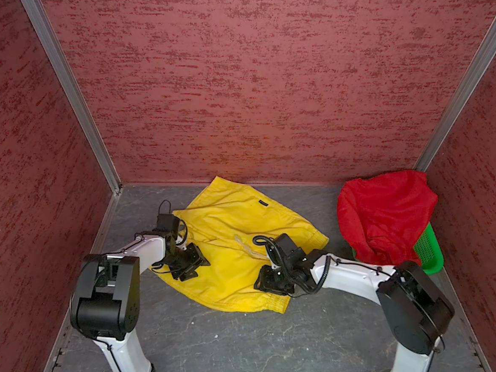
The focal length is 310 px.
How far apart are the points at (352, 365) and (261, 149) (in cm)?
74.8
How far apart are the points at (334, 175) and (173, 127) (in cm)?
64.2
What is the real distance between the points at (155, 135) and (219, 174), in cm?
28.7
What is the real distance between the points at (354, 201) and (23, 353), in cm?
105.1
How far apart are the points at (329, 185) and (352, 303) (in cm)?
52.5
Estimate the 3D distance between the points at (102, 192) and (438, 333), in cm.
114.5
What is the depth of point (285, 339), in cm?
85.8
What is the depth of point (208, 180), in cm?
124.9
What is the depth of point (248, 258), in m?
0.98
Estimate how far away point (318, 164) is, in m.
1.19
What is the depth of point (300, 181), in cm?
126.7
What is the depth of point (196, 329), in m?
0.87
